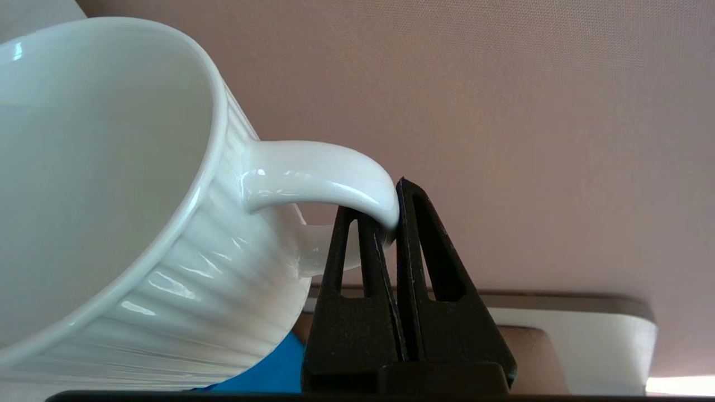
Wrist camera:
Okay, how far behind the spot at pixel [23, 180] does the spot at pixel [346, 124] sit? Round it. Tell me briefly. The spot at pixel [346, 124] is 18 centimeters farther back.
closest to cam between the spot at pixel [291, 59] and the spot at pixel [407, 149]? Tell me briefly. Looks like the spot at pixel [291, 59].
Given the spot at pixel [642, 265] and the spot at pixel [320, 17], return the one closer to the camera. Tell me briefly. That would be the spot at pixel [320, 17].
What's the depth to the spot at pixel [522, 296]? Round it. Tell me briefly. That's 44 centimeters.
